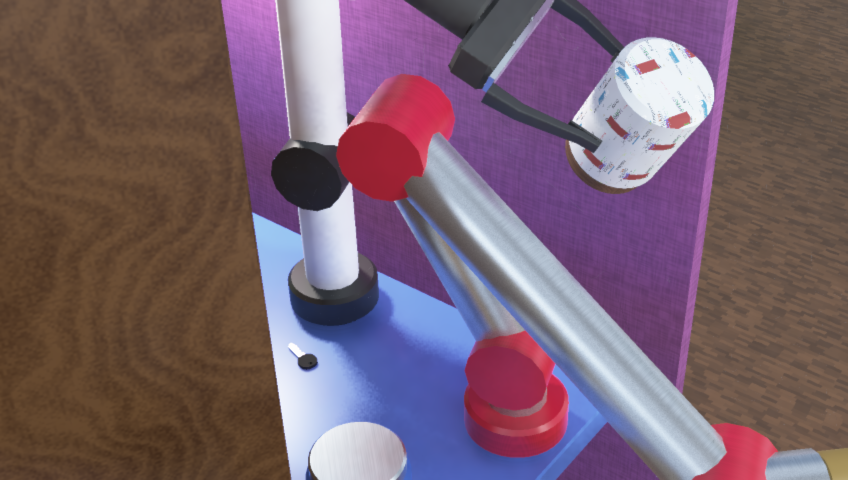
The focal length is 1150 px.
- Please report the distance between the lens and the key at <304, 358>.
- About 114.4 cm
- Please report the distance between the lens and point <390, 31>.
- About 121.4 cm
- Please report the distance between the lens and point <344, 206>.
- About 112.9 cm
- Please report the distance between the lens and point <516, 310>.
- About 87.3 cm
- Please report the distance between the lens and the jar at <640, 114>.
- About 91.5 cm
